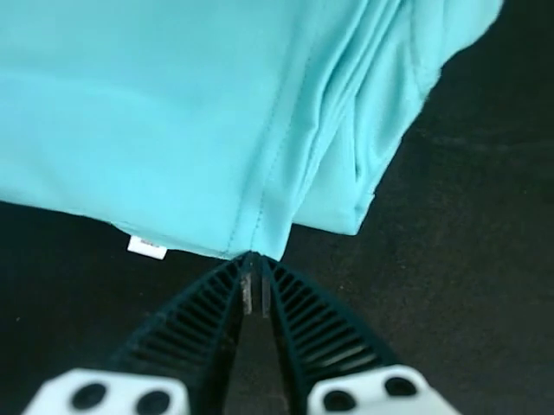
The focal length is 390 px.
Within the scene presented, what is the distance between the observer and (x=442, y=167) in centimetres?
15.4

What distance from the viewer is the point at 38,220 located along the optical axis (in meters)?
0.171

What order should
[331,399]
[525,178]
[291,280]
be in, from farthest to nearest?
[525,178]
[291,280]
[331,399]

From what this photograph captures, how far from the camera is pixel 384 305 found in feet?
0.597

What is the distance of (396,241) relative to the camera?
16.8 centimetres

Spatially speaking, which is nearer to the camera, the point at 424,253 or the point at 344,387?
the point at 344,387

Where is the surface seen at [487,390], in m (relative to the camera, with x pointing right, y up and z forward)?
(0.111, -0.097, 0.202)

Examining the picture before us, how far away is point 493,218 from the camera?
0.534ft

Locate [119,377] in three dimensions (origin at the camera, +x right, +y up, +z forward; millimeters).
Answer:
(-30, -34, 77)

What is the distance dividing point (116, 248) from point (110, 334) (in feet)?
0.167

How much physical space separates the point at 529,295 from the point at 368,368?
0.136 m

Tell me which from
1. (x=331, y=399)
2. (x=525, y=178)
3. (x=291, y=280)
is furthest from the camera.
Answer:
(x=525, y=178)

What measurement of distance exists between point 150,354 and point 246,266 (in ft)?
0.141

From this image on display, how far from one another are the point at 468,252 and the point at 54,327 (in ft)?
0.652

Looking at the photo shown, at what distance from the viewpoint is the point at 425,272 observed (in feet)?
0.572

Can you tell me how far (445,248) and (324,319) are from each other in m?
0.095

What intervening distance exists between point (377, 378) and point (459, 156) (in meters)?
0.104

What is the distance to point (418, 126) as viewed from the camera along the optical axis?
0.486 feet

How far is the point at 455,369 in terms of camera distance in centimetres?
19.7

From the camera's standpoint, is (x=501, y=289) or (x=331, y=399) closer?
(x=331, y=399)

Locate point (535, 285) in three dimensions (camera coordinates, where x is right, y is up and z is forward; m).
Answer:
(0.117, -0.038, 0.176)

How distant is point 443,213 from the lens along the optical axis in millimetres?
162

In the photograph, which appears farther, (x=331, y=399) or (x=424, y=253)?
(x=424, y=253)
